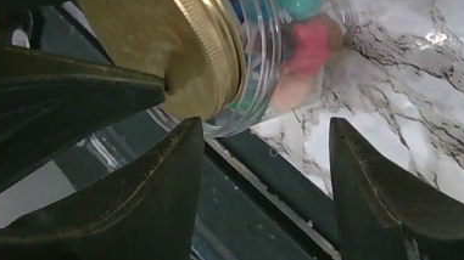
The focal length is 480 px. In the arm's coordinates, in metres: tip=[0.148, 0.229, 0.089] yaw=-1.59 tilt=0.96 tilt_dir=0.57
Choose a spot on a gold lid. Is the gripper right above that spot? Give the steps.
Gold lid: pixel (155, 12)
Going straight down, the gripper lands at: (380, 94)
Offset right in the picture ≈ -0.037 m
Offset up in the picture ≈ 0.036 m
Picture right, in the arm's axes = (cos(yaw), sin(yaw)) = (cos(-1.59), sin(-1.59)) = (-0.019, -1.000)
Picture up, in the arm's axes = (-sin(yaw), cos(yaw)) = (1.000, -0.019)
Move = offset right * picture right + offset up * picture up = -0.037 * (-0.019, -1.000) + 0.036 * (1.000, -0.019) = (0.037, 0.036) m
Target = tip + move = (0.148, 0.229) + (0.037, 0.036) = (0.185, 0.265) m
Length of the move = sqrt(0.037^2 + 0.036^2) = 0.052 m
Lined up (within 0.02 m)? 0.052 >= 0.02, so no
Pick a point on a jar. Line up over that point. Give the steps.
Jar: pixel (241, 22)
Going straight down, the gripper lands at: (380, 94)
Offset right in the picture ≈ -0.015 m
Offset up in the picture ≈ 0.033 m
Picture right, in the arm's axes = (cos(yaw), sin(yaw)) = (cos(-1.59), sin(-1.59)) = (-0.019, -1.000)
Picture up, in the arm's axes = (-sin(yaw), cos(yaw)) = (1.000, -0.019)
Move = offset right * picture right + offset up * picture up = -0.015 * (-0.019, -1.000) + 0.033 * (1.000, -0.019) = (0.033, 0.014) m
Target = tip + move = (0.148, 0.229) + (0.033, 0.014) = (0.181, 0.243) m
Length of the move = sqrt(0.033^2 + 0.014^2) = 0.036 m
Lined up before the move (within 0.02 m)? 0.036 >= 0.02, so no
